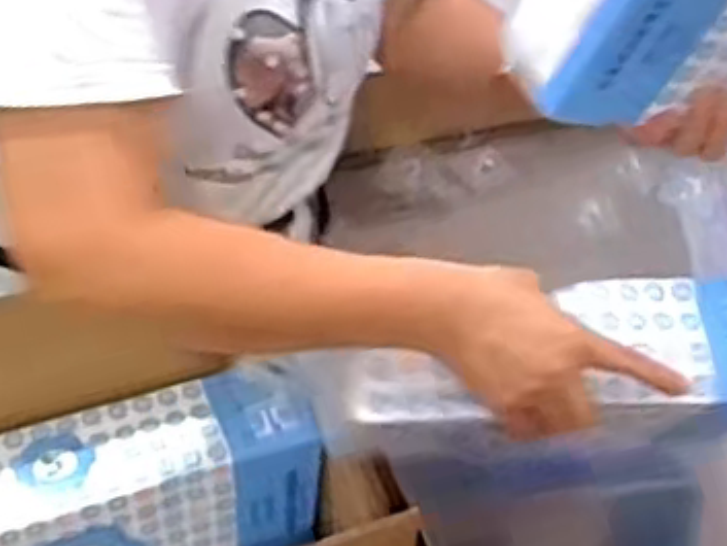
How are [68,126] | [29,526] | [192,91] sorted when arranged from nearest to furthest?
[68,126] → [192,91] → [29,526]

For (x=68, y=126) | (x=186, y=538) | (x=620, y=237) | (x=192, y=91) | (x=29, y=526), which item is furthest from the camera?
(x=620, y=237)

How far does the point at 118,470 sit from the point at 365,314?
301 millimetres

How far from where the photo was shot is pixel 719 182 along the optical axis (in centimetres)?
129.7

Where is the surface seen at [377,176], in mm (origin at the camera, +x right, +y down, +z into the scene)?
(15, -100, 1242)

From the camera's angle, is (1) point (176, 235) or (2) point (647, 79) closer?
(1) point (176, 235)

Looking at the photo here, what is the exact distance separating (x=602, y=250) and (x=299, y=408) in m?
0.43

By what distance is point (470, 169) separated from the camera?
129.8cm

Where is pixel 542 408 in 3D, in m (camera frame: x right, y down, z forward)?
(0.115, 0.087, 0.770)

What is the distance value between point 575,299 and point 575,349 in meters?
0.05

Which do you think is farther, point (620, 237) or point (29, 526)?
point (620, 237)

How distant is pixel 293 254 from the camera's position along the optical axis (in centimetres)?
74.0

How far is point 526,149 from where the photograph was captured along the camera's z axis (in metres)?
1.27

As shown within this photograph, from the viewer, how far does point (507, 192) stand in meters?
1.29

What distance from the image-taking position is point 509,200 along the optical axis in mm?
1294

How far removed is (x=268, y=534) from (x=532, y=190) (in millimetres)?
474

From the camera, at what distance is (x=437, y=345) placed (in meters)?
0.76

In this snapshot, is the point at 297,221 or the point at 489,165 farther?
the point at 489,165

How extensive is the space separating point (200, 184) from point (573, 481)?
1.303 ft

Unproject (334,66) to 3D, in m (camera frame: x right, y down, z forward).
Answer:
(-0.021, -0.151, 0.880)

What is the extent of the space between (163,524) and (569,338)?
40.0 centimetres

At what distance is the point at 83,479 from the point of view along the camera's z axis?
36.87 inches

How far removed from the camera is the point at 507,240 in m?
1.30
